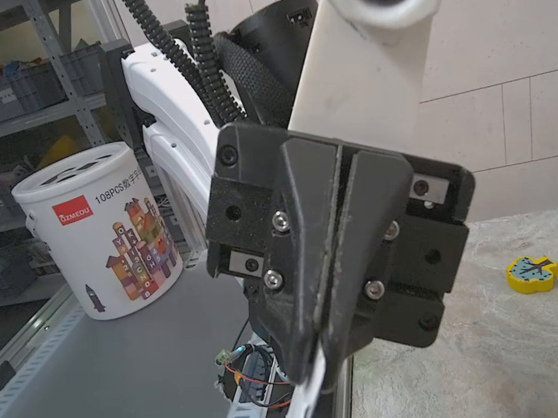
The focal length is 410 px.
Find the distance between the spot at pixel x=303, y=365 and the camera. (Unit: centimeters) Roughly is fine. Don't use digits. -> eleven centimetres
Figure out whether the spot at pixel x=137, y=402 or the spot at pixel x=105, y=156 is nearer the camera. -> the spot at pixel x=137, y=402
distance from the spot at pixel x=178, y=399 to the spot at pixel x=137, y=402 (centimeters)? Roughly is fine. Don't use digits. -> six centimetres
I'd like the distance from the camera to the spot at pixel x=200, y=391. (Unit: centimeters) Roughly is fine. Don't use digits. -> fifty centimetres
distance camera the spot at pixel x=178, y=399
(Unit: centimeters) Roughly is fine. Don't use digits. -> fifty centimetres
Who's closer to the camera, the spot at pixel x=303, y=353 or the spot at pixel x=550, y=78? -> the spot at pixel x=303, y=353
